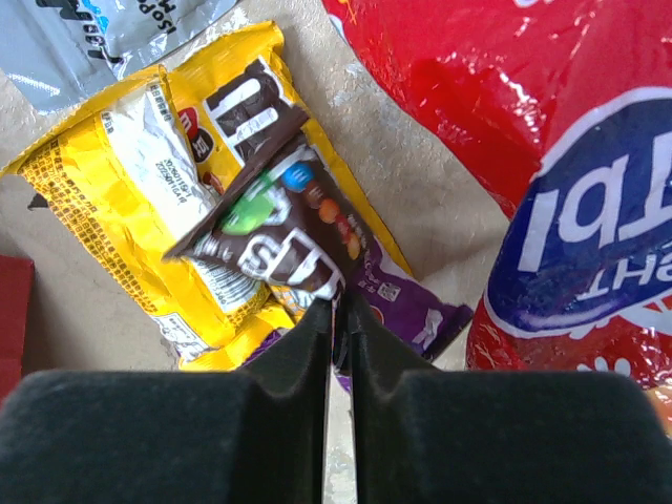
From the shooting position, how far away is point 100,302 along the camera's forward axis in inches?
9.19

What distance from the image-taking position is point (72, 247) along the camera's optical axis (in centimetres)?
21.9

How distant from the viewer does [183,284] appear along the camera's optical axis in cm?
15.3

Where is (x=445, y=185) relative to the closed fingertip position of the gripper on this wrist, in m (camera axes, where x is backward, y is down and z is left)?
(-0.014, -0.044, -0.042)

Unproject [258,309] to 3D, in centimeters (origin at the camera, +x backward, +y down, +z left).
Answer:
(-17.5, 2.2, 3.6)

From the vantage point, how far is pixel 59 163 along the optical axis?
0.420ft

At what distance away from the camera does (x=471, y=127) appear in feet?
0.209

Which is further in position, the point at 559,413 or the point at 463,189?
the point at 463,189

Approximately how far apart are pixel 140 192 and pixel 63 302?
0.151m

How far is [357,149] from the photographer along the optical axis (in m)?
0.165

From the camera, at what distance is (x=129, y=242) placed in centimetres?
14.2

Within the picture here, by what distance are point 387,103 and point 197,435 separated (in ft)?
0.477

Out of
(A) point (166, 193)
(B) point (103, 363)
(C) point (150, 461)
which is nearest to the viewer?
(C) point (150, 461)

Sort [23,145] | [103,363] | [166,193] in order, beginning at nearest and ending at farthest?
[166,193] < [23,145] < [103,363]

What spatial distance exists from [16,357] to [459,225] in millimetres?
229

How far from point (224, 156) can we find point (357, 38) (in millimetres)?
82

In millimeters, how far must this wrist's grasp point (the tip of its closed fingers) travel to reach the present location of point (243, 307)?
40

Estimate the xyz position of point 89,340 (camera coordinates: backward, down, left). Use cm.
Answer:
(-25.0, 5.1, 15.5)

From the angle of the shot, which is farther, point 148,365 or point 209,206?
point 148,365

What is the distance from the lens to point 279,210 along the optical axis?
0.390ft

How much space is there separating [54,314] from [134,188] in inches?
6.50

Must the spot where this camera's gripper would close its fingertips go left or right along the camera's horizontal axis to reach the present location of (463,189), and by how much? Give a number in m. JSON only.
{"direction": "right", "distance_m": 0.049}

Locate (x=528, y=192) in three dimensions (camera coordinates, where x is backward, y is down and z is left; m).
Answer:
(-0.060, -0.010, -0.027)

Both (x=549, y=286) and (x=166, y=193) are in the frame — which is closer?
(x=549, y=286)

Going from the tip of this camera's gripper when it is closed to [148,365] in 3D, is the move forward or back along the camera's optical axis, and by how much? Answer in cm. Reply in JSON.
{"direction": "forward", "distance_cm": 9.9}

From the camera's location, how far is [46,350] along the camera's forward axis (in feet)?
0.862

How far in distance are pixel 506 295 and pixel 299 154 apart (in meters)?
0.075
